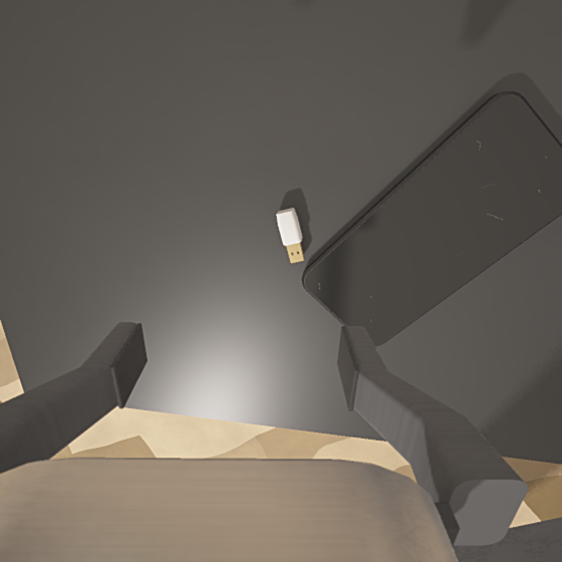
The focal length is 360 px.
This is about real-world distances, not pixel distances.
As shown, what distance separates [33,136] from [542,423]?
14.90 inches

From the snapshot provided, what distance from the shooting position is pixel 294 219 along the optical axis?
0.203m

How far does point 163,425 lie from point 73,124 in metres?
0.230

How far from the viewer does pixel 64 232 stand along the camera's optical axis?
238 mm

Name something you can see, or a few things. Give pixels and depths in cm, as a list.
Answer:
- plug (291, 234): 20.6 cm
- phone (444, 221): 19.4 cm

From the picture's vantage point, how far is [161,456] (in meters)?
0.313

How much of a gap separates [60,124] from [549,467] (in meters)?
0.400

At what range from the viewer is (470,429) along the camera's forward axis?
0.085 metres

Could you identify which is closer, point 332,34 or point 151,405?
point 332,34

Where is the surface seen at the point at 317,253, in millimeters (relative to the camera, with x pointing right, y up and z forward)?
(23, 17, 220)

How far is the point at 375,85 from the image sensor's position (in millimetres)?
181

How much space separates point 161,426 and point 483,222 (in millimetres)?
280

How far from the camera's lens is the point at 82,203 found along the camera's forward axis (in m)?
0.228

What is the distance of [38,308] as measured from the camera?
26.6 centimetres

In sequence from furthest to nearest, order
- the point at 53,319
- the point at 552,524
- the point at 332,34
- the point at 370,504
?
1. the point at 552,524
2. the point at 53,319
3. the point at 332,34
4. the point at 370,504

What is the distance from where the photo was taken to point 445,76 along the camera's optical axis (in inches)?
6.90

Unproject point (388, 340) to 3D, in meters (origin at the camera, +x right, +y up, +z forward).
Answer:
(0.072, -0.040, 0.237)

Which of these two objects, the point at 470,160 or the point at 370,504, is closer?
the point at 370,504
